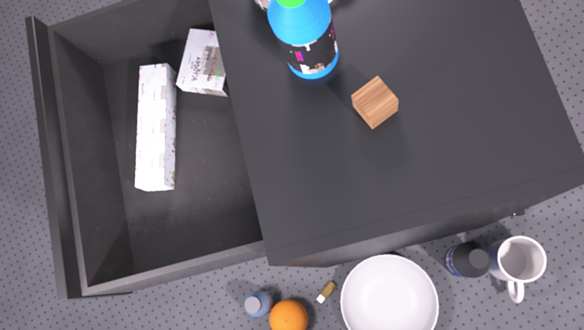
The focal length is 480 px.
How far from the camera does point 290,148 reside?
0.510 metres

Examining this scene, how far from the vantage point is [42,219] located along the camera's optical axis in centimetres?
112.6

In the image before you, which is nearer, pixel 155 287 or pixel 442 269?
pixel 442 269

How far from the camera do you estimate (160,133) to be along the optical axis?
683 mm

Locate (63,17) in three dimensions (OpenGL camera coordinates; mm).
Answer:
(-587, 379, -1237)

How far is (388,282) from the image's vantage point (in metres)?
0.954

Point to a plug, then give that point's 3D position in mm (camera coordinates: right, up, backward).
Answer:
(326, 291), at (70, -254, -966)

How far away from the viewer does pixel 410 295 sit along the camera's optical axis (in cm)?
94.1

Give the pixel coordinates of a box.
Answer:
(156, 128)

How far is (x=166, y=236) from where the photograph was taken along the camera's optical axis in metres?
0.689

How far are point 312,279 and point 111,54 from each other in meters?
0.570

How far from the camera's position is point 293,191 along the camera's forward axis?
500 millimetres

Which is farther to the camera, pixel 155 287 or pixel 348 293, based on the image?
pixel 155 287

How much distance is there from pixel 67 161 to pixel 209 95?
8.69 inches

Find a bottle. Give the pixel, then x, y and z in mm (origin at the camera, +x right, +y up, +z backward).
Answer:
(467, 260), at (281, -152, -770)

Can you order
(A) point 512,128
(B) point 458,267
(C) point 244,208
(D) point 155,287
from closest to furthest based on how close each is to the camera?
(A) point 512,128, (C) point 244,208, (B) point 458,267, (D) point 155,287

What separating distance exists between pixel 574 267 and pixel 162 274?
2.506 feet

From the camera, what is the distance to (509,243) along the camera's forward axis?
928 millimetres

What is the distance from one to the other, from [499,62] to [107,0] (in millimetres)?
1047

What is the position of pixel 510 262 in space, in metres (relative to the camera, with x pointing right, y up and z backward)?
(0.417, -0.187, -0.921)
